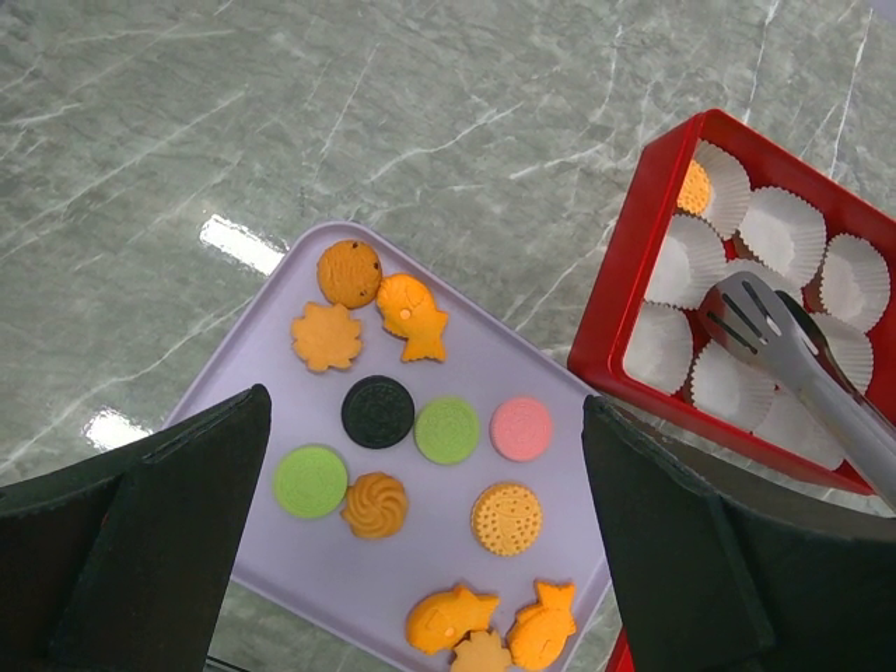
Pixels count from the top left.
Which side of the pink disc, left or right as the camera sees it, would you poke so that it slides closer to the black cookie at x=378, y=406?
Right.
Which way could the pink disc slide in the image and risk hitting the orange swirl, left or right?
Left.
